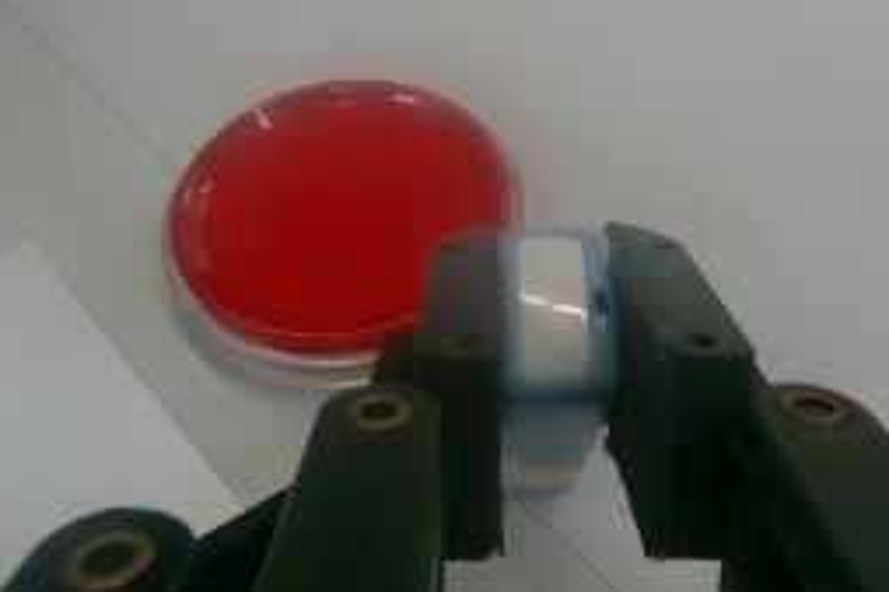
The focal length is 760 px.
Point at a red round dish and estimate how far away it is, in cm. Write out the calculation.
Pixel: (355, 169)
Edge pixels: (222, 323), (445, 100)
Span in the image = √((445 − 222)² + (323 − 100)²) = 315 px
Actual span ≈ 7.4 cm
Distance = focal length × actual span / span in the image = 760 × 7.4 / 315 = 17.9 cm
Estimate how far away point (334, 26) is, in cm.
22.9
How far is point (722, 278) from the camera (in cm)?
17.3
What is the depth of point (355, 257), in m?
0.163
